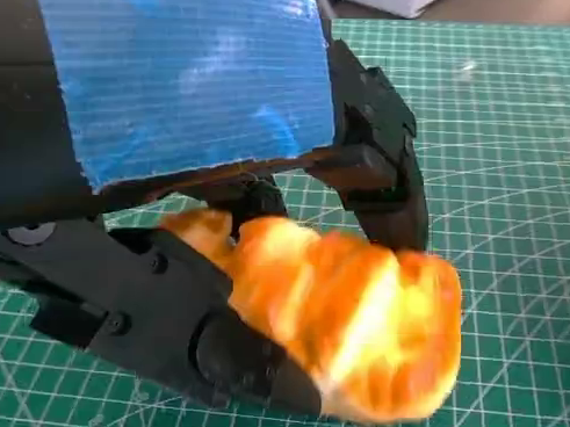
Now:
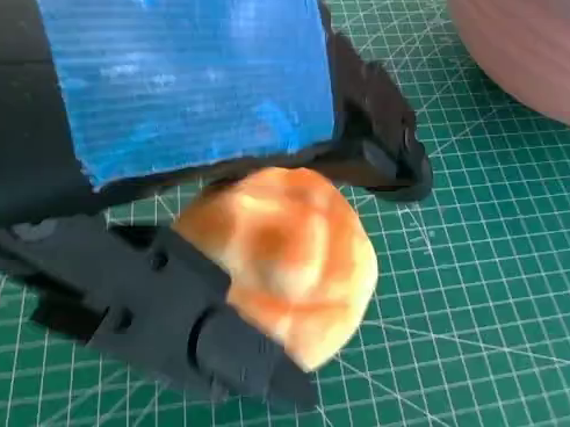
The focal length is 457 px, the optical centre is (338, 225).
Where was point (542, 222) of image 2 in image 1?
out of view
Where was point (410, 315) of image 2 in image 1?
out of view
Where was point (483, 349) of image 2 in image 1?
out of view
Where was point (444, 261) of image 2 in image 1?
out of view
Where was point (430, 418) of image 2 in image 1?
out of view
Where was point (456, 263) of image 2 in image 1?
out of view
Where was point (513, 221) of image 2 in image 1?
out of view
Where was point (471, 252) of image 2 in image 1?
out of view
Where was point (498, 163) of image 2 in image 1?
out of view
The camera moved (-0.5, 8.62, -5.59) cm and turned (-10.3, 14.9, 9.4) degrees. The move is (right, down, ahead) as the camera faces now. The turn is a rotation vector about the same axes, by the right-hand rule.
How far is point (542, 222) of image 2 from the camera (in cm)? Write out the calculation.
Match in image 1: out of view, so can't triangulate
Estimated depth ≈ 21.1 cm
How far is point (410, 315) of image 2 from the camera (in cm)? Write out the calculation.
Match in image 1: out of view, so can't triangulate
Estimated depth ≈ 18.1 cm
